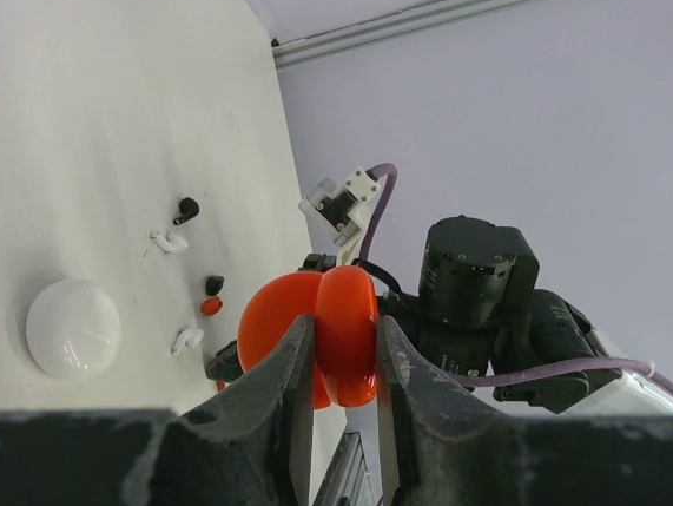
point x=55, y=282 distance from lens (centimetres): 22.3
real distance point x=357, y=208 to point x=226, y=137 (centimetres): 26.9
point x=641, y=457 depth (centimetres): 3.1
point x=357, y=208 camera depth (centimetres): 30.3
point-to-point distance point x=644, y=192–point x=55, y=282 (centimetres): 86.8
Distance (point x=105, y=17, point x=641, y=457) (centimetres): 39.3
